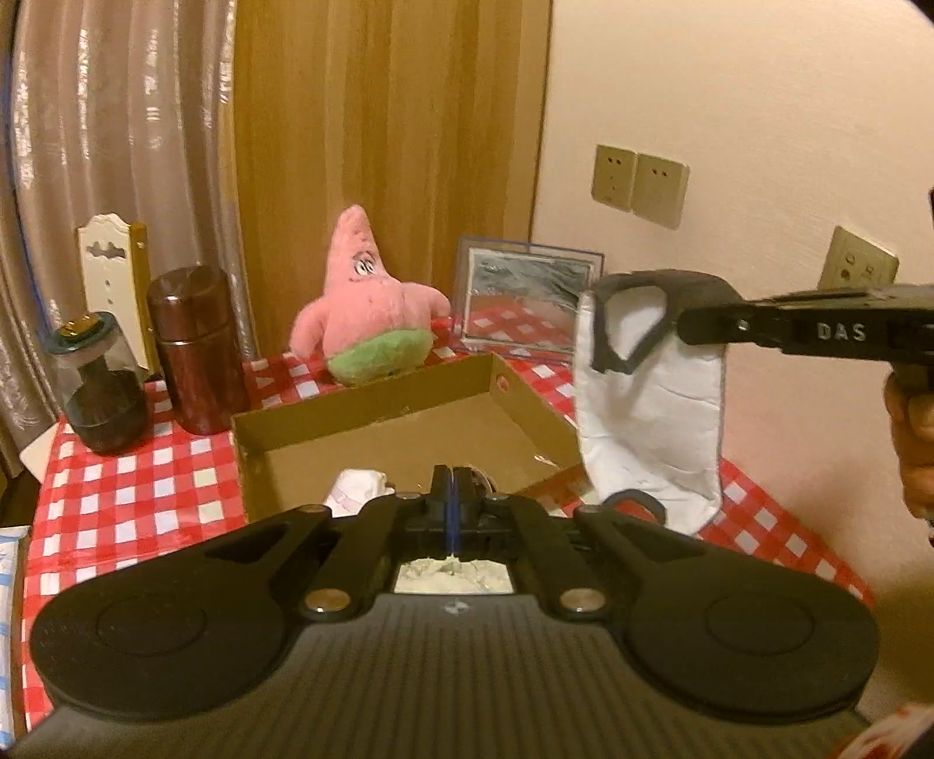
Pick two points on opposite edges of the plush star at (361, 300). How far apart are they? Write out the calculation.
Real span ≈ 16.7 cm
Edge pixels: (324, 283), (432, 332)
Apparent span = √((432 − 324)² + (332 − 283)²) = 119 px
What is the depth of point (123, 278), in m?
0.806
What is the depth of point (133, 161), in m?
0.966
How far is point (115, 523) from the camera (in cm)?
34.8
